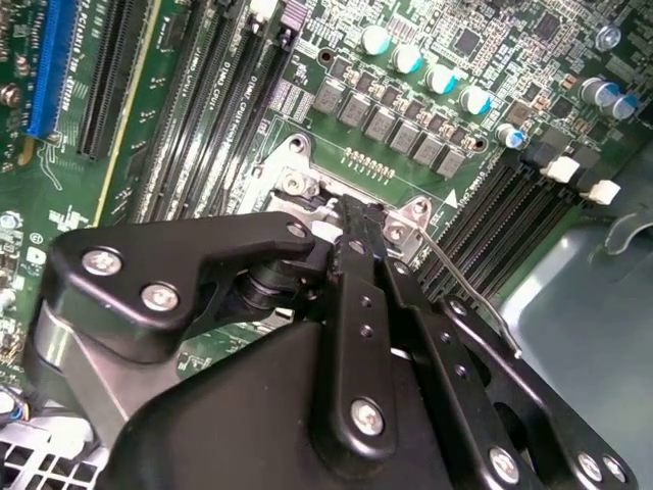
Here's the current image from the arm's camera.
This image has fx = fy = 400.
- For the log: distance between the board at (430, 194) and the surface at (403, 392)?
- My estimate is 9.8 centimetres.
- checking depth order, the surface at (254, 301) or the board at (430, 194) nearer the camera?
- Should be the surface at (254, 301).
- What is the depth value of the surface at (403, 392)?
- I'd say 8.3 centimetres.
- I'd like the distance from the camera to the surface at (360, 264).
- Around 11.5 centimetres.
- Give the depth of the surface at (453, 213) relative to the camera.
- It's roughly 16.8 centimetres from the lens.
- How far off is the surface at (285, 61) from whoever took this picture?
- 13.8 centimetres, roughly.
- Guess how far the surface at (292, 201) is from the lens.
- Depth: 15.6 centimetres.
